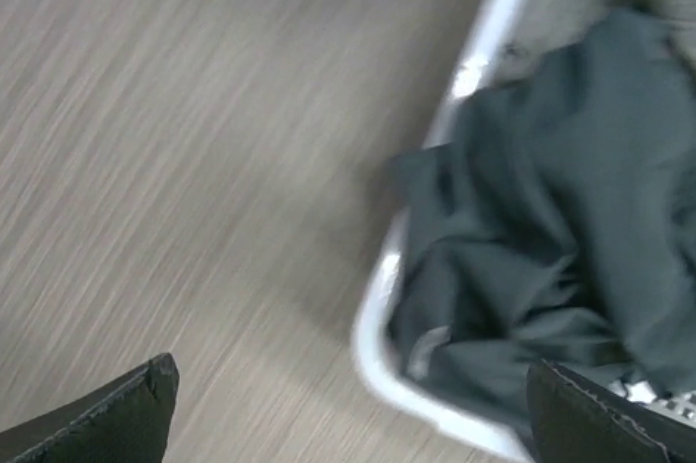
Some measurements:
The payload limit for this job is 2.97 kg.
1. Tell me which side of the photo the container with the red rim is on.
The container is on the right side, but its rim is white, not red.
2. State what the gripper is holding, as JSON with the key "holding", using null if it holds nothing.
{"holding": null}
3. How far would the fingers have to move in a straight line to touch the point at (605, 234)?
15.4cm
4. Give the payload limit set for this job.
2.97 kg
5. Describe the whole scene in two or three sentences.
A white-rimmed basket or bin sits on a wood-grain surface at the right of the view, with crumpled dark grey-green fabric inside it and slightly over its edge. The left side of the surface is bare. Two dark gripper jaws show at the bottom corners, and the picture is somewhat blurry.
